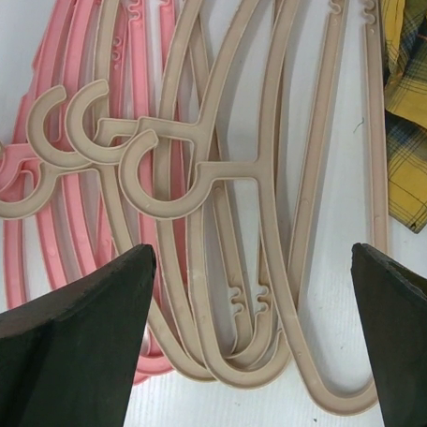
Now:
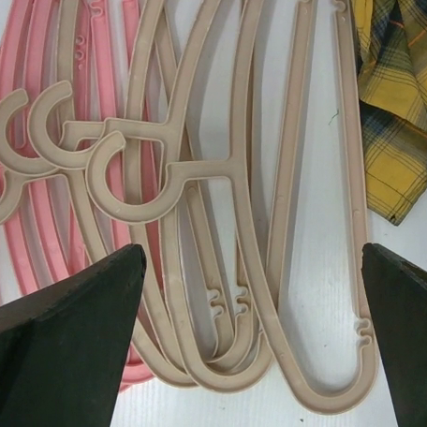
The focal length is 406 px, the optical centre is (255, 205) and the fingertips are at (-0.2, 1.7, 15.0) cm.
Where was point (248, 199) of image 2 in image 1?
[273, 200]
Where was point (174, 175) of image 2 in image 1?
[203, 174]
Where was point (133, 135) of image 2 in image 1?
[165, 134]
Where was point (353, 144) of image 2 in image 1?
[377, 152]
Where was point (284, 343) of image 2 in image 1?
[302, 342]
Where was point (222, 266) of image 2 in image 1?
[244, 264]
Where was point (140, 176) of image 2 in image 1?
[170, 174]
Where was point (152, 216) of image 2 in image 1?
[179, 213]
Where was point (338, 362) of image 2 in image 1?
[353, 365]
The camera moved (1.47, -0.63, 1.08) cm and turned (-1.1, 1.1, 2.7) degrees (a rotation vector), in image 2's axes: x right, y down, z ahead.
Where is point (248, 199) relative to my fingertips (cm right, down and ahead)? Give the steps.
Same point in image 1: (273, 200)
Lens distortion: small
With the camera's turn undone = (273, 200) rotated by (1.1, -1.1, -2.7) degrees = (265, 192)
Disparity in x = 265 - 248 = 17 px
Pixels from centre = 265 - 255 = 10 px
Depth = (focal length * move right - pixels from centre * move ahead) / disparity = (406 * 1.47 - 10 * 1.08) / 17 = (596.82 - 10.8) / 17 = 586.02 / 17 = 34.5 cm
Right of the camera = (x - centre x) * depth / focal length = (248 - 255) * 34.5 / 406 = -0.6 cm
Down from the camera = (y - centre y) * depth / focal length = (199 - 205) * 34.5 / 406 = -0.5 cm
Offset = (right, down, depth) - fingertips = (-0.6, -0.5, 34.5) - (-0.2, 1.7, 15.0) = (-0.4, -2.2, 19.5) cm
Between the fingers? no
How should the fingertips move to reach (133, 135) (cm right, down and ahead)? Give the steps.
Same point in image 1: (165, 134)
Lens distortion: small
With the camera's turn undone = (165, 134) rotated by (1.1, -1.1, -2.7) degrees = (153, 130)
Disparity in x = 153 - 133 = 20 px
Pixels from centre = 153 - 255 = -102 px
Depth = (focal length * move right - pixels from centre * move ahead) / disparity = (406 * 1.47 - (-102) * 1.08) / 20 = (596.82 - (-110.16)) / 20 = 706.98 / 20 = 35.3 cm
Right of the camera = (x - centre x) * depth / focal length = (133 - 255) * 35.3 / 406 = -10.6 cm
Down from the camera = (y - centre y) * depth / focal length = (135 - 205) * 35.3 / 406 = -6.1 cm
Offset = (right, down, depth) - fingertips = (-10.6, -6.1, 35.3) - (-0.2, 1.7, 15.0) = (-10.4, -7.8, 20.3) cm
Between the fingers? no
